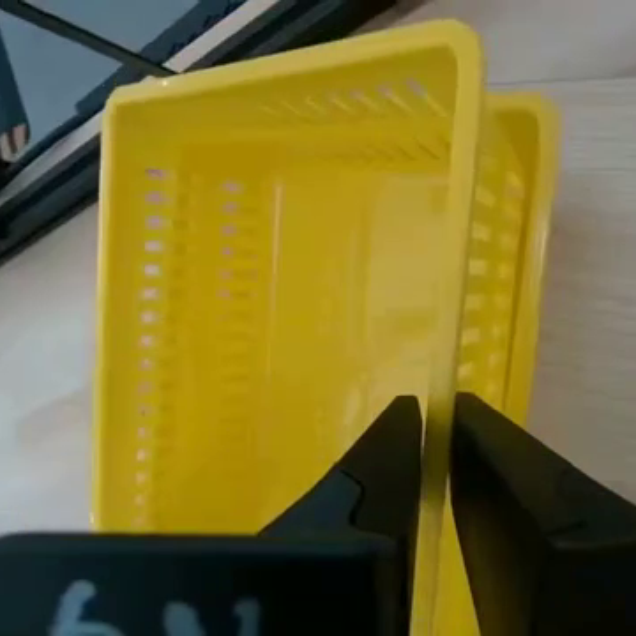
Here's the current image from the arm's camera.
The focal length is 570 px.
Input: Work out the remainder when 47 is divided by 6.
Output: The remainder is 5.
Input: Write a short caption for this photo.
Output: Gripper at yellow plastic baskets
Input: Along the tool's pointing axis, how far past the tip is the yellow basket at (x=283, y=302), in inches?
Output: Roughly 3.6 inches.
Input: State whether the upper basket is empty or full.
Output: The upper basket is empty.
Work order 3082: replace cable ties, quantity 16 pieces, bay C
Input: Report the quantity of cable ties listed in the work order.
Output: The work order lists 16 pieces.
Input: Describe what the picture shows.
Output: A black gripper has its fingers on either side of the rim of a yellow plastic basket, with another yellow one beneath it on a pale wood-grain surface.
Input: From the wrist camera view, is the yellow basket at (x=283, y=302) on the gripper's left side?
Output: yes
